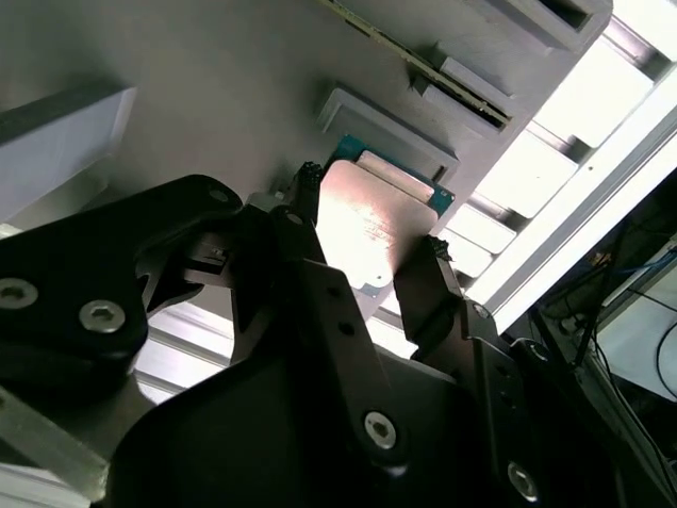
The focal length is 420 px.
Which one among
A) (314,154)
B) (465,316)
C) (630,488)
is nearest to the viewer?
(630,488)

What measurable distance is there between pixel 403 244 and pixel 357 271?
2.0 cm

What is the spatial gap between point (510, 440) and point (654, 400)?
1723 millimetres

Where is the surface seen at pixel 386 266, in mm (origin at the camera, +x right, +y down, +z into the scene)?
(18, 5, 155)

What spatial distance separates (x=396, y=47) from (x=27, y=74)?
0.470 feet

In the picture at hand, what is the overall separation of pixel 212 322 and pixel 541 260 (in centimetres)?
17.8

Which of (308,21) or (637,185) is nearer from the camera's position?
(308,21)

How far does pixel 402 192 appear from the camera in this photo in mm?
140

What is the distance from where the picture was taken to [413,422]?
72 millimetres

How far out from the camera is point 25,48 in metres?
0.157

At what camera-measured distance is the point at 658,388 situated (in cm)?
127.4

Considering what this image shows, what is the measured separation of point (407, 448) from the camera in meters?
0.063

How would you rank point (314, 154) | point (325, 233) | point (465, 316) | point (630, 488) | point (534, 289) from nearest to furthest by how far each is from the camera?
point (630, 488)
point (465, 316)
point (325, 233)
point (314, 154)
point (534, 289)

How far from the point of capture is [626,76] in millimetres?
164

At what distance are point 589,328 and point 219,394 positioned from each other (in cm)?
110.5

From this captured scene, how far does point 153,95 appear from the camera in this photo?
165 millimetres

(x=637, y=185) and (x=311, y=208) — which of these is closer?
(x=311, y=208)

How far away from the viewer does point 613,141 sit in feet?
0.585

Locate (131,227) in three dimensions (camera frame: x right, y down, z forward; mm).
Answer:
(-41, -5, 83)

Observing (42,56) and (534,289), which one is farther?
(534,289)

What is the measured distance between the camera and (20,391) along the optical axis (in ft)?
0.191

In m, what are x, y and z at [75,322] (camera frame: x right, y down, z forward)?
(-0.039, 0.010, 0.061)

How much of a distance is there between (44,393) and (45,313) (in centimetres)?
1.1
